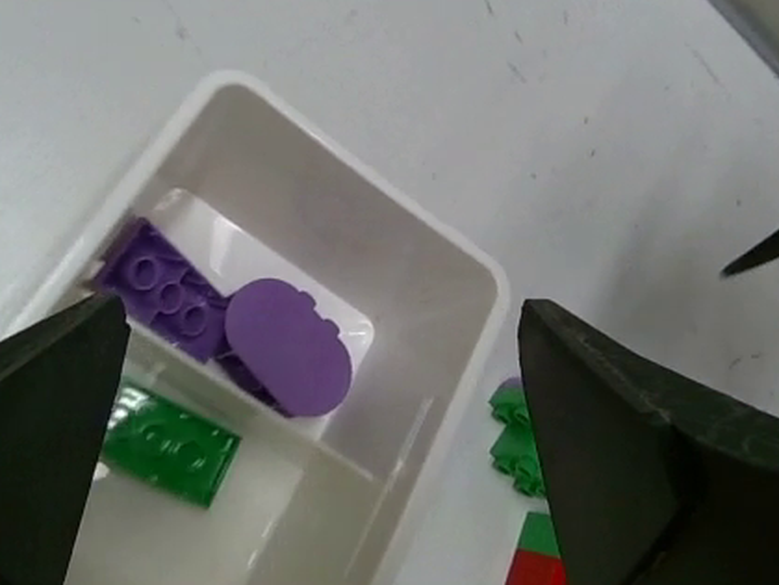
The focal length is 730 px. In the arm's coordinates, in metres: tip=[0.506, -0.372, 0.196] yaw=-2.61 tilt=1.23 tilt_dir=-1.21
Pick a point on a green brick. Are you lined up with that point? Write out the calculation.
Green brick: at (536, 535)
Spot straight below the gripper: (177, 378)
Gap right in the picture ≈ 0.192 m
Gap up in the picture ≈ -0.064 m
Picture right, in the arm's axes = (cos(yaw), sin(yaw)) = (cos(-2.61), sin(-2.61)) = (-0.862, -0.507)
Picture up, in the arm's axes = (-sin(yaw), cos(yaw)) = (0.507, -0.862)
Move = gap right * picture right + gap up * picture up = 0.192 * (-0.862, -0.507) + (-0.064) * (0.507, -0.862) = (-0.198, -0.042) m
Target = tip + move = (0.506, -0.372) + (-0.198, -0.042) = (0.308, -0.414) m
Distance to move = sqrt((-0.198)^2 + (-0.042)^2) = 0.202 m
Lined up (within 0.02 m)? 0.202 >= 0.02, so no
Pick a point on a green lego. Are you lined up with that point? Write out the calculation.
Green lego: at (158, 442)
Spot straight below the gripper: (177, 378)
Gap right in the picture ≈ 0.003 m
Gap up in the picture ≈ -0.022 m
Picture right, in the arm's axes = (cos(yaw), sin(yaw)) = (cos(-2.61), sin(-2.61)) = (-0.862, -0.507)
Picture up, in the arm's axes = (-sin(yaw), cos(yaw)) = (0.507, -0.862)
Move = gap right * picture right + gap up * picture up = 0.003 * (-0.862, -0.507) + (-0.022) * (0.507, -0.862) = (-0.014, 0.017) m
Target = tip + move = (0.506, -0.372) + (-0.014, 0.017) = (0.492, -0.355) m
Distance to move = sqrt((-0.014)^2 + 0.017^2) = 0.022 m
Lined up (within 0.02 m)? 0.022 >= 0.02, so no
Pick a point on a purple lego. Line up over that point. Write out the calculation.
Purple lego: at (290, 359)
Spot straight below the gripper: (177, 378)
Gap right in the picture ≈ 0.050 m
Gap up in the picture ≈ 0.011 m
Picture right, in the arm's axes = (cos(yaw), sin(yaw)) = (cos(-2.61), sin(-2.61)) = (-0.862, -0.507)
Picture up, in the arm's axes = (-sin(yaw), cos(yaw)) = (0.507, -0.862)
Move = gap right * picture right + gap up * picture up = 0.050 * (-0.862, -0.507) + 0.011 * (0.507, -0.862) = (-0.038, -0.035) m
Target = tip + move = (0.506, -0.372) + (-0.038, -0.035) = (0.468, -0.407) m
Distance to move = sqrt((-0.038)^2 + (-0.035)^2) = 0.052 m
Lined up already (within 0.02 m)? 0.052 >= 0.02, so no
